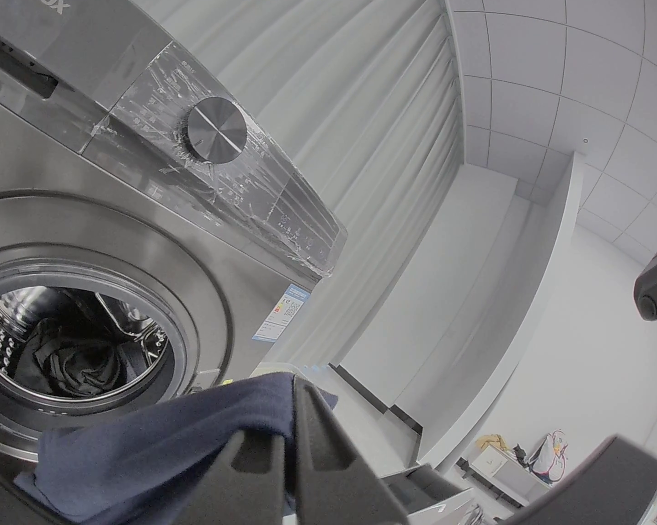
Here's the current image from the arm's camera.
### i need the depth for the spot at pixel (396, 299)
Measure in mm.
2454

### camera to the spot at pixel (273, 330) distance pls
Measure in mm.
395

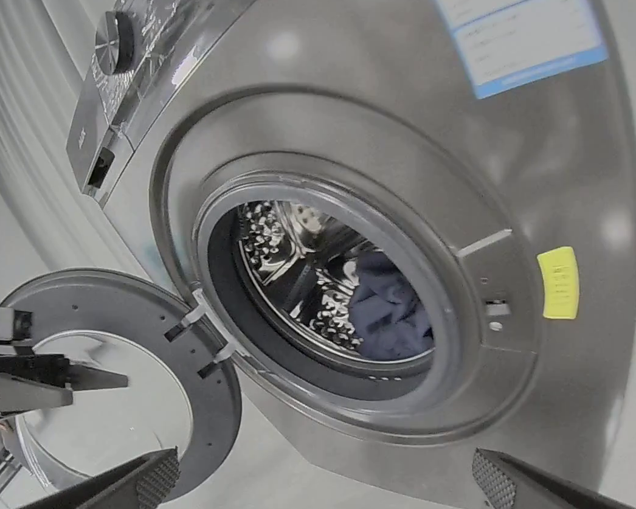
### i need the depth for the spot at pixel (301, 90)
Measure in mm.
187

### camera to the spot at pixel (588, 468) distance pls
Measure in mm.
221

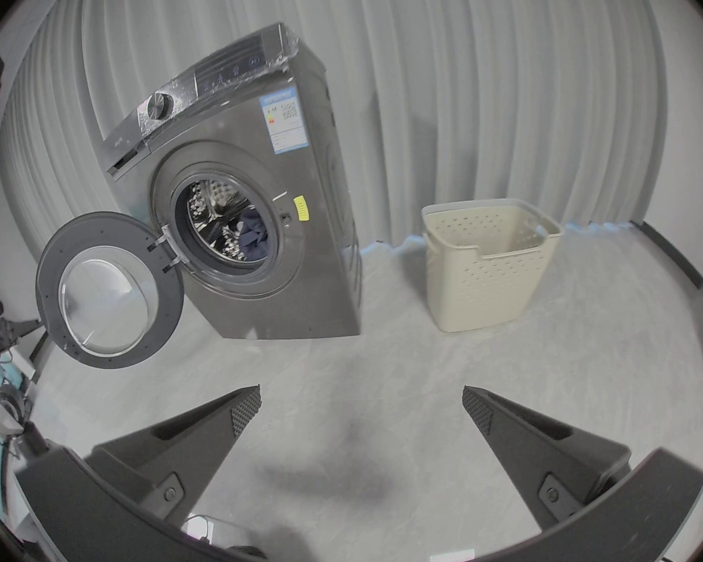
### i need the depth for the spot at pixel (350, 312)
Measure in mm.
662

### camera to the spot at pixel (195, 175) distance pls
Measure in mm.
397

